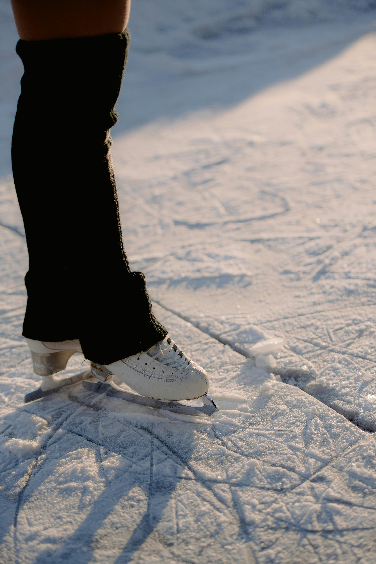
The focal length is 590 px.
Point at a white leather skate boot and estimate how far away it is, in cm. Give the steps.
Position in the image: (159, 373)
Endpoints: (91, 365), (208, 379)
Span in the image = √((208 − 91)² + (379 − 365)²) = 118 px
True span ≈ 16.0 cm
Distance from the camera = focal length × true span / span in the image = 590 × 16.0 / 118 = 80.0 cm
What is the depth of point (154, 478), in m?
0.737
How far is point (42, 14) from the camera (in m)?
0.666
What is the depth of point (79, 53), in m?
0.675
